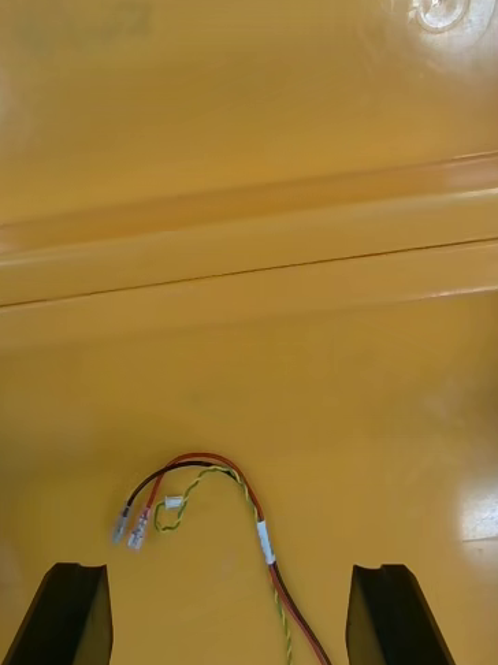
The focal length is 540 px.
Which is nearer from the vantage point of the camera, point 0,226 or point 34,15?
point 34,15

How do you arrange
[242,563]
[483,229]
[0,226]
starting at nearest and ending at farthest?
[483,229] → [0,226] → [242,563]

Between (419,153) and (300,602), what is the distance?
0.218 metres

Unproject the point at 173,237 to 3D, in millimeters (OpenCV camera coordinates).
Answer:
(-22, -27, 153)

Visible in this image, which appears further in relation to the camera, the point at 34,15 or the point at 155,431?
the point at 155,431

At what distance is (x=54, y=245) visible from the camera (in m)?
0.158

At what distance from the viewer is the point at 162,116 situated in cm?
20.3

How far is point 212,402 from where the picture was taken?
0.240 m

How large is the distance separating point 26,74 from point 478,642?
337 millimetres

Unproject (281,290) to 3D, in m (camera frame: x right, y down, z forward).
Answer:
(0.009, -0.012, 0.158)

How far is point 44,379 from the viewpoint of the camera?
0.235m

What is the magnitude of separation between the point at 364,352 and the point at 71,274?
130mm

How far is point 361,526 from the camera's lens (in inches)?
10.24

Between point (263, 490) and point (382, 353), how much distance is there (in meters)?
0.084

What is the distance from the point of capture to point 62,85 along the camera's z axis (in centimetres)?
19.9

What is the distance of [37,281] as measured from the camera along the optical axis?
0.157 meters

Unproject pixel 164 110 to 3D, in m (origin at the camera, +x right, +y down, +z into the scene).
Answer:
(-0.032, -0.084, 0.202)

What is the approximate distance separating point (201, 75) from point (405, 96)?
77 mm

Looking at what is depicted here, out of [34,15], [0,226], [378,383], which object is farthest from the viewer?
[378,383]

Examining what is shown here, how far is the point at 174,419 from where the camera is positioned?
0.242 meters

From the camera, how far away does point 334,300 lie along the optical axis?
0.159 meters

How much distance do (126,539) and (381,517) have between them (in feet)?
0.400

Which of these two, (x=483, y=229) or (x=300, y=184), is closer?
(x=483, y=229)
